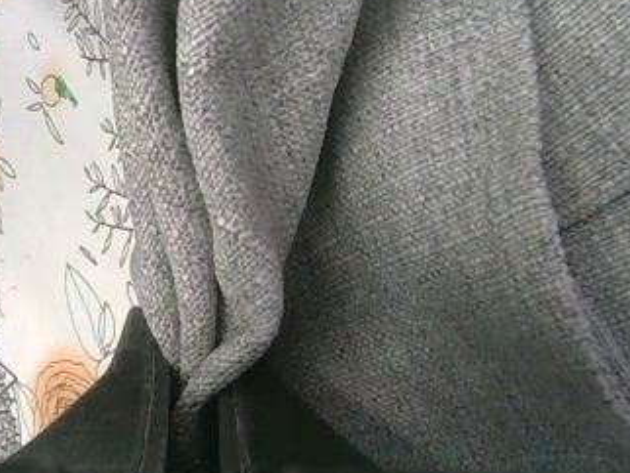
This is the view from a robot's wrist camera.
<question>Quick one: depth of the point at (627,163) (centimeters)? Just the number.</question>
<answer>10.6</answer>
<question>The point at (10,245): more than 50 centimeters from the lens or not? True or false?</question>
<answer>False.</answer>
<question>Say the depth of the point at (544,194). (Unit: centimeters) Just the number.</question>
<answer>11.1</answer>
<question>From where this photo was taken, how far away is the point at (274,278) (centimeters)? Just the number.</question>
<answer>11.1</answer>
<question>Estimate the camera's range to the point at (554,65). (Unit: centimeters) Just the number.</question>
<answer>11.0</answer>
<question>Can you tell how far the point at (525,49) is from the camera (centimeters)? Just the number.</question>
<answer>11.1</answer>
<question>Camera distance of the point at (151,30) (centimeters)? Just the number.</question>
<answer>10.4</answer>
